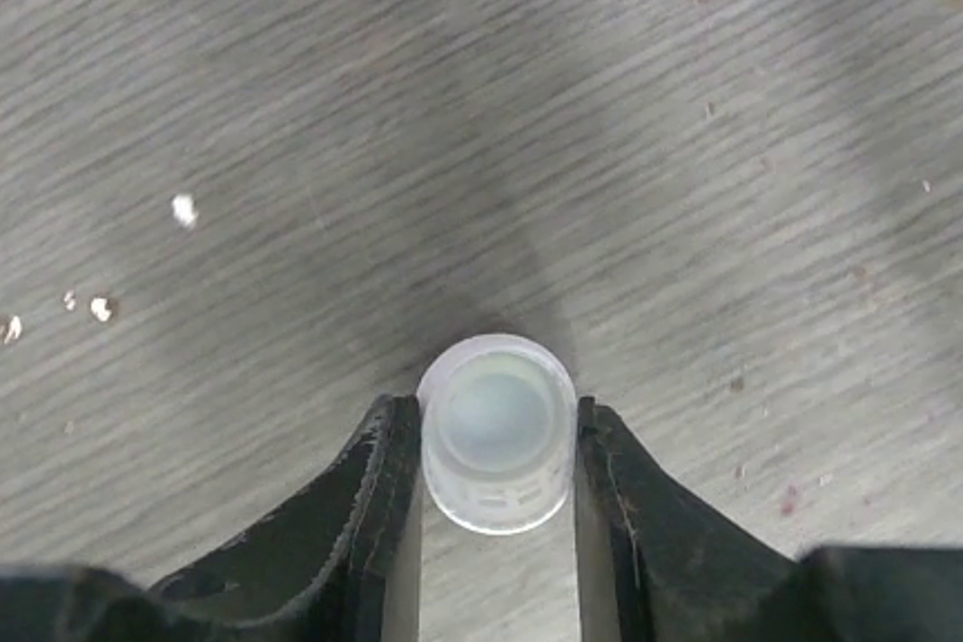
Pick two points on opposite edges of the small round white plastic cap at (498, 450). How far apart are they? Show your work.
Real span ≈ 3.5 cm
Edge pixels: (498, 335), (498, 533)
Apparent span = 533 - 335 = 198 px
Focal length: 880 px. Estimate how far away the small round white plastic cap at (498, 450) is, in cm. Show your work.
Depth = focal length · real span / apparent span = 880 · 3.5 / 198 = 15.6 cm
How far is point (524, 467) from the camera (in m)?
0.145
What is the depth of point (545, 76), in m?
0.148
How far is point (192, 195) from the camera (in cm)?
14.5
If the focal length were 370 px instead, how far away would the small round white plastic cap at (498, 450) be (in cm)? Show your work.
Depth = focal length · real span / apparent span = 370 · 3.5 / 198 = 6.5 cm
